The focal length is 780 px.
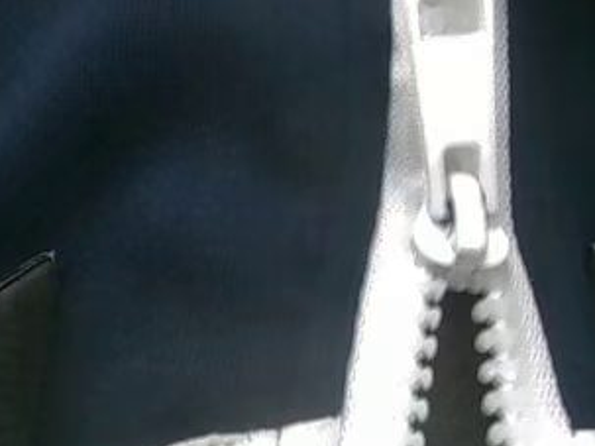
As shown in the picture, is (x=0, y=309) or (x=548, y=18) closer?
(x=0, y=309)

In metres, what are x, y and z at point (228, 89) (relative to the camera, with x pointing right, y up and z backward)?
(-0.009, 0.018, -0.103)

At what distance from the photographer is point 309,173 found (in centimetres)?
10.3

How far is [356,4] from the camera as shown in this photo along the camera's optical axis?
0.110 metres

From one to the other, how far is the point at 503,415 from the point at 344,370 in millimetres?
19

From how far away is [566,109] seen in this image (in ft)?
0.359

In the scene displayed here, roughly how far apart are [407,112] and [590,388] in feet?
0.135

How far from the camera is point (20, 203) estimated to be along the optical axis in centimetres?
9.6

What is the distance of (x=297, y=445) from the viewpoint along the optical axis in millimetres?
90

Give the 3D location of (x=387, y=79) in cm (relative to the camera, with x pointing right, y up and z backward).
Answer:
(1.2, 1.9, -10.6)

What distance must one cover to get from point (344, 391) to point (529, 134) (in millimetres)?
42

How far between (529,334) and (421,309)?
13 mm

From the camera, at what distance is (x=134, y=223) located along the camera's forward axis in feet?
0.327

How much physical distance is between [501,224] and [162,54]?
0.048 meters

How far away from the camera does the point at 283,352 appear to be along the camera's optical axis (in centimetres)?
9.6

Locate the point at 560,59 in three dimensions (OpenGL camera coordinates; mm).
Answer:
(37, 23, -111)

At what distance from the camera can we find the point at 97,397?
0.307ft

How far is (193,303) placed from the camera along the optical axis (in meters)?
0.098
